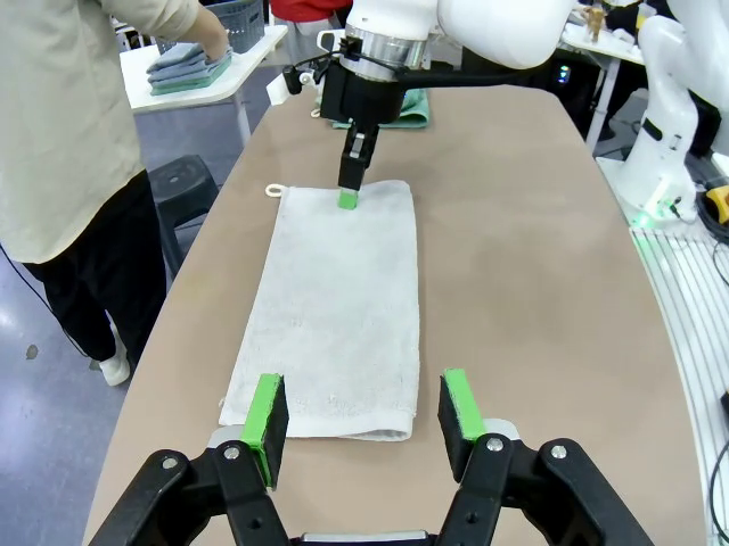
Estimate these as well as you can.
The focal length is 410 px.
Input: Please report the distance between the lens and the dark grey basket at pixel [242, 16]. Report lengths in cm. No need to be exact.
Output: The depth is 95 cm.
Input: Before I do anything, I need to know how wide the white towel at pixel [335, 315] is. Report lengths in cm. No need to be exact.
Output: Maybe 18 cm.
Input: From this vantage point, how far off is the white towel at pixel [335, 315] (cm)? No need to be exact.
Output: That's 43 cm.
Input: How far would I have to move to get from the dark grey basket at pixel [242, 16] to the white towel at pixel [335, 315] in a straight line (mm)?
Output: Approximately 982 mm.
